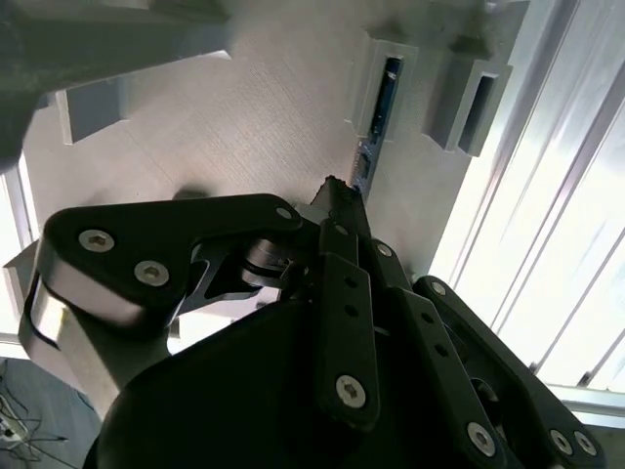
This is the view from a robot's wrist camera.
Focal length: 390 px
[request] How far from the camera would you say pixel (411, 101) is in cm?
[reply] 16.8cm
[request] Who's farther from the camera here, pixel (538, 288) or pixel (283, 344)?
[reply] Pixel (538, 288)
[request] From pixel (538, 288), how far is pixel (248, 349) in cm?
[reply] 20.8cm
[request] Can you tell how far pixel (242, 134) is from the camera in cm?
[reply] 17.5cm
[request] Is pixel (248, 349) less than 9.6cm away from where the picture was taken? True or false?
[reply] True
[request] is pixel (593, 67) nearer to camera compared to pixel (212, 373)
True or false?
[reply] False
